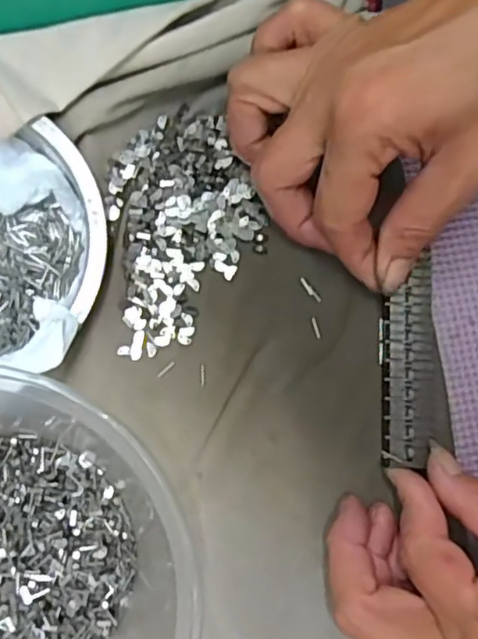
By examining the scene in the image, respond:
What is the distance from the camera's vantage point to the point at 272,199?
0.257 m

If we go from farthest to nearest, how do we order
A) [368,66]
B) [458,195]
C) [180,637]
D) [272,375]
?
[272,375], [458,195], [368,66], [180,637]

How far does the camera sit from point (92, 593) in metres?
0.234

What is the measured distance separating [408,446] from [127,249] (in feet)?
0.466

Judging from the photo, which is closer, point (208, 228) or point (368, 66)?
point (368, 66)

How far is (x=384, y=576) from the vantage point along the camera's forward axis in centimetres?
23.7

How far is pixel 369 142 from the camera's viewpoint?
0.219 meters

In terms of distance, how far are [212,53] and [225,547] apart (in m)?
0.203

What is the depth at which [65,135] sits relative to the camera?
9.87 inches

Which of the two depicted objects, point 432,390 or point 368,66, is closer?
point 368,66

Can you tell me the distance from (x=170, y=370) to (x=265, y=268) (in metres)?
0.061

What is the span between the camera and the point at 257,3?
0.864 feet

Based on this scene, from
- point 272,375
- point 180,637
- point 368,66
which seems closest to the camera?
point 180,637

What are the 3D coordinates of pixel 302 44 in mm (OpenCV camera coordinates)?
(24, -106, 255)

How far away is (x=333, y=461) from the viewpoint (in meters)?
0.262

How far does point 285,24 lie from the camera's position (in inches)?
9.91

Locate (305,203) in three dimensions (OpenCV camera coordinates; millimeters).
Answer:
(26, -46, 260)

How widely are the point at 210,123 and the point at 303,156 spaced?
0.174 ft

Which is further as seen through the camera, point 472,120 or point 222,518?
point 222,518

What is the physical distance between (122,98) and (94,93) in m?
0.011

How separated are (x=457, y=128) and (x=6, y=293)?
182 mm

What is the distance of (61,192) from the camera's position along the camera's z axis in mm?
257

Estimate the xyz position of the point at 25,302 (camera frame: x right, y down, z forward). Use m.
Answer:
(-0.091, -0.007, 0.255)
